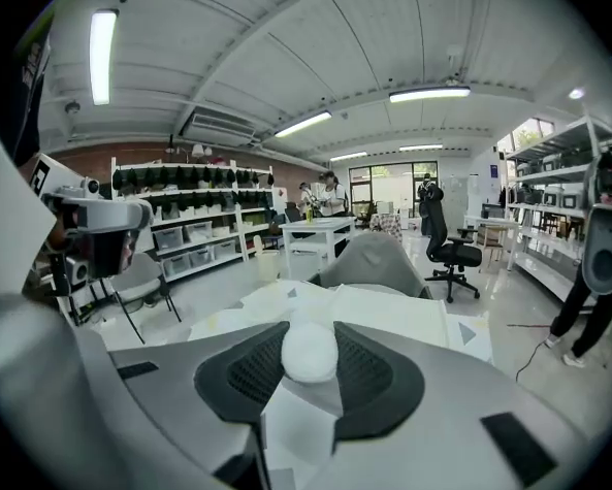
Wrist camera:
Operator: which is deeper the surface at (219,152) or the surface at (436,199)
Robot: surface at (219,152)
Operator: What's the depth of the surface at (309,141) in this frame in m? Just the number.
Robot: 4.11
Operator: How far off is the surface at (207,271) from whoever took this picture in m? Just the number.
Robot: 2.60
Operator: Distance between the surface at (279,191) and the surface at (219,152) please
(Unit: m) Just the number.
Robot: 1.74
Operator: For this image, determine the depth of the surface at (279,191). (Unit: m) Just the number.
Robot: 3.90
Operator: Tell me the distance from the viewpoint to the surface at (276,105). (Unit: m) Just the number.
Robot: 2.32
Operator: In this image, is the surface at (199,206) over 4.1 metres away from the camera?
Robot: No
